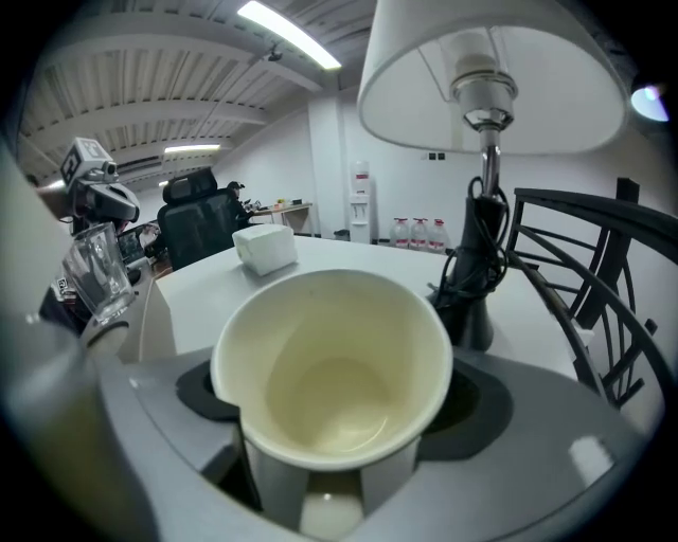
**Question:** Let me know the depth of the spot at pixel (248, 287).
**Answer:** approx. 10.6 inches

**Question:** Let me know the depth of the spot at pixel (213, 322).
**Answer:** approx. 7.4 inches

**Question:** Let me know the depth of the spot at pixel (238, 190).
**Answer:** approx. 94.4 inches

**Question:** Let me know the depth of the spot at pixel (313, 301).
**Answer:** approx. 4.1 inches

